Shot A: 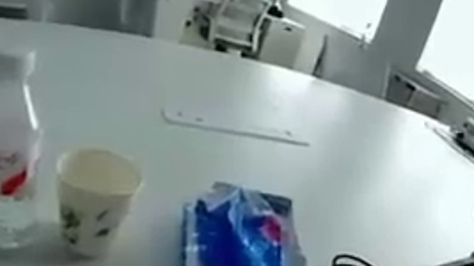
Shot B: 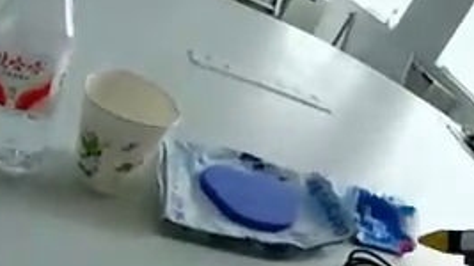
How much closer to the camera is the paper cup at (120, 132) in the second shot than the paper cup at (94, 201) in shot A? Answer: 1.5 in.
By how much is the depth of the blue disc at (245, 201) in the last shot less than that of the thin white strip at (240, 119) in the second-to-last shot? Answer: 14.3 in.
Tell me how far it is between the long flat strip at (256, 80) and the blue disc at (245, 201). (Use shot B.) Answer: Around 13.1 in.
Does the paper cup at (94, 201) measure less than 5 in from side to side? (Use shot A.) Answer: Yes.
